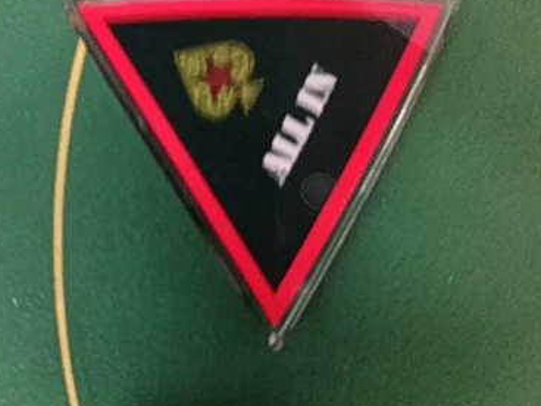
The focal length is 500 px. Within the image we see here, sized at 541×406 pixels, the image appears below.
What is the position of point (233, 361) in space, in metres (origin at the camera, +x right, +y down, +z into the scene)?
(-0.007, 0.029, 0.090)

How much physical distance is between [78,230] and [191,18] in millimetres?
42

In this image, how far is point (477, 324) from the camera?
95 millimetres

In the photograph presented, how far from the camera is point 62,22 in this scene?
0.082 metres

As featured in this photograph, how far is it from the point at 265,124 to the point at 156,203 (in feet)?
0.080

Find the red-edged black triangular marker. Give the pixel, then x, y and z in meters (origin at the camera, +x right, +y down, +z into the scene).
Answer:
(265,137), at (-0.001, -0.010, 0.077)

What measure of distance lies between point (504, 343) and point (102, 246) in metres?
0.084

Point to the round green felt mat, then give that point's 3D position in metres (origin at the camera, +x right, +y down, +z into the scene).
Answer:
(427, 358), at (0.032, 0.030, 0.094)

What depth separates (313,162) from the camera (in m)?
0.078

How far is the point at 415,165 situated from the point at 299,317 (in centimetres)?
3.5

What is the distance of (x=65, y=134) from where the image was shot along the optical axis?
8.3cm

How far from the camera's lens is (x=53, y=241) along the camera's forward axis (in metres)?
0.085

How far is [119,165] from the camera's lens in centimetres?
8.5

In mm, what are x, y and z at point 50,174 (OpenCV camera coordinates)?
(-39, -5, 84)

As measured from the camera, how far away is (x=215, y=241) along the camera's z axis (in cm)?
7.9

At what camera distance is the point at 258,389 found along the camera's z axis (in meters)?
0.091
